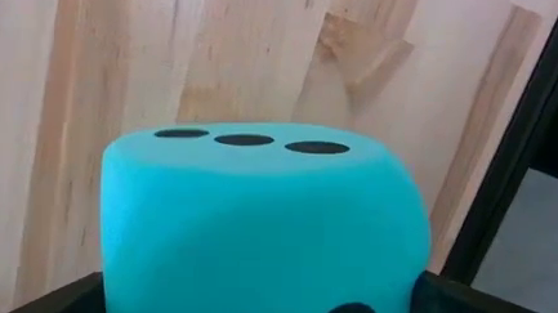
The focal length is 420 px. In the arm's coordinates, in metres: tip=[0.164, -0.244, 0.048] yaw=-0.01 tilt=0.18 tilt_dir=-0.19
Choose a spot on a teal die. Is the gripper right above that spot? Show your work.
Teal die: pixel (251, 223)
Going straight down, the gripper lands at: (261, 286)
Offset right in the picture ≈ -0.007 m
Offset up in the picture ≈ 0.027 m
Picture right, in the arm's axes = (cos(yaw), sin(yaw)) = (cos(-0.01), sin(-0.01)) = (1.000, -0.010)
Picture up, in the arm's axes = (-sin(yaw), cos(yaw)) = (0.010, 1.000)
Move = offset right * picture right + offset up * picture up = -0.007 * (1.000, -0.010) + 0.027 * (0.010, 1.000) = (-0.007, 0.027) m
Goal = tip + move = (0.164, -0.244) + (-0.007, 0.027) = (0.157, -0.217) m
Distance to move = sqrt((-0.007)^2 + 0.027^2) = 0.028 m
Lined up (within 0.02 m)? 0.028 >= 0.02, so no
